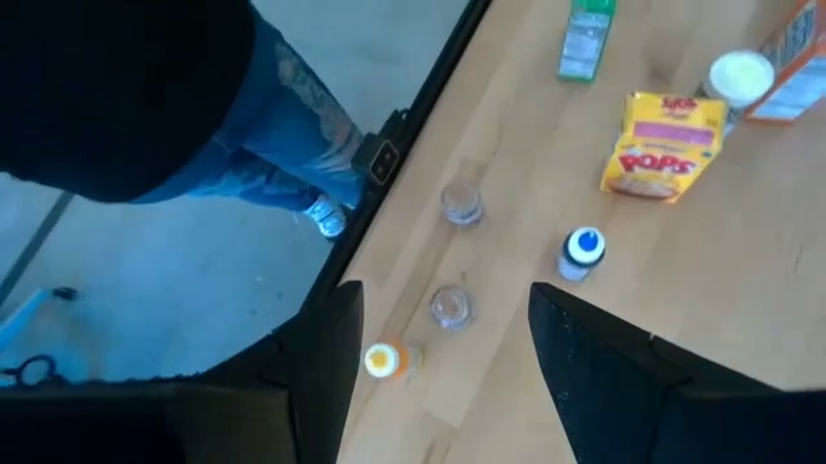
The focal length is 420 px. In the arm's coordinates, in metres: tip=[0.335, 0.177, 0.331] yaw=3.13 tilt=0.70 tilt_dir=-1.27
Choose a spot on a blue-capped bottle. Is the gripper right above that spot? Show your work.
Blue-capped bottle: at (584, 246)
Spot straight below the gripper: (506, 345)
Error right in the image ≈ 0.070 m
Error up in the image ≈ 0.074 m
Image right, in the arm's axes = (cos(yaw), sin(yaw)) = (cos(3.13), sin(3.13)) = (-1.000, 0.012)
Image up, in the arm's axes = (-sin(yaw), cos(yaw)) = (-0.012, -1.000)
Move = error right × image right + error up × image up = 0.070 × (-1.000, 0.012) + 0.074 × (-0.012, -1.000) = (-0.071, -0.073) m
Target = tip + move = (0.335, 0.177) + (-0.071, -0.073) = (0.264, 0.104) m
Distance to move = √((-0.071)² + (-0.073)²) = 0.102 m
Lined up (within 0.02 m)? 0.102 ≥ 0.02, so no
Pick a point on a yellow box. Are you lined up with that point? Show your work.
Yellow box: at (669, 143)
Spot straight below the gripper: (506, 345)
Error right in the image ≈ 0.140 m
Error up in the image ≈ 0.150 m
Image right, in the arm's axes = (cos(yaw), sin(yaw)) = (cos(3.13), sin(3.13)) = (-1.000, 0.012)
Image up, in the arm's axes = (-sin(yaw), cos(yaw)) = (-0.012, -1.000)
Move = error right × image right + error up × image up = 0.140 × (-1.000, 0.012) + 0.150 × (-0.012, -1.000) = (-0.142, -0.148) m
Target = tip + move = (0.335, 0.177) + (-0.142, -0.148) = (0.193, 0.029) m
Distance to move = √((-0.142)² + (-0.148)²) = 0.205 m
Lined up (within 0.02 m)? 0.205 ≥ 0.02, so no
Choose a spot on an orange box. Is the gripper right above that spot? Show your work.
Orange box: at (793, 49)
Spot straight below the gripper: (506, 345)
Error right in the image ≈ 0.262 m
Error up in the image ≈ 0.244 m
Image right, in the arm's axes = (cos(yaw), sin(yaw)) = (cos(3.13), sin(3.13)) = (-1.000, 0.012)
Image up, in the arm's axes = (-sin(yaw), cos(yaw)) = (-0.012, -1.000)
Move = error right × image right + error up × image up = 0.262 × (-1.000, 0.012) + 0.244 × (-0.012, -1.000) = (-0.265, -0.241) m
Target = tip + move = (0.335, 0.177) + (-0.265, -0.241) = (0.070, -0.064) m
Distance to move = √((-0.265)² + (-0.241)²) = 0.358 m
Lined up (within 0.02 m)? 0.358 ≥ 0.02, so no
